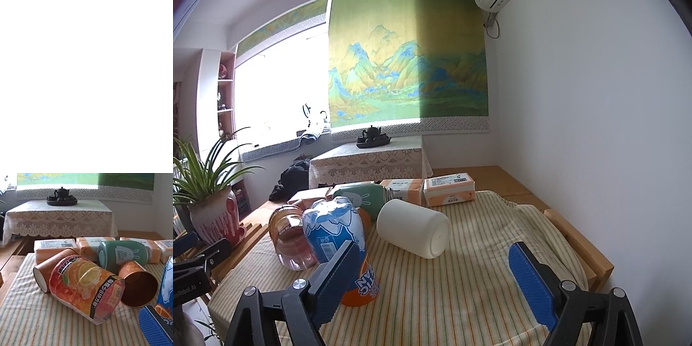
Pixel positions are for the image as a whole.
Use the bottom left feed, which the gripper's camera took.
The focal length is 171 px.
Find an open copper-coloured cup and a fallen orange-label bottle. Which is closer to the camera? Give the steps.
Open copper-coloured cup: at (137, 287), depth ≈ 29.3 cm
Fallen orange-label bottle: at (86, 288), depth ≈ 23.0 cm
Compare the depths: 23.0 < 29.3
Answer: fallen orange-label bottle
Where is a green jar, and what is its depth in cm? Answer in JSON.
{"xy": [123, 252], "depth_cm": 35.5}
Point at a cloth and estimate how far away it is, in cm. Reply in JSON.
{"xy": [54, 343], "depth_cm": 21.8}
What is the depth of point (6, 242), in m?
1.12
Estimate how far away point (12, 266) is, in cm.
105.8
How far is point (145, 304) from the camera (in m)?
0.28
